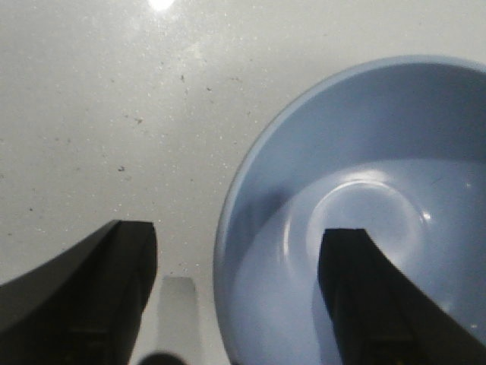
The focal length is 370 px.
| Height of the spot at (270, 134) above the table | 55mm |
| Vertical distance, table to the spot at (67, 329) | 91mm |
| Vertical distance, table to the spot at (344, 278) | 79mm |
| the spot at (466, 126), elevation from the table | 32mm |
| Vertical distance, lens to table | 170mm |
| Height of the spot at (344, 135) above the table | 21mm |
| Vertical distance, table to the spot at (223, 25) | 0mm |
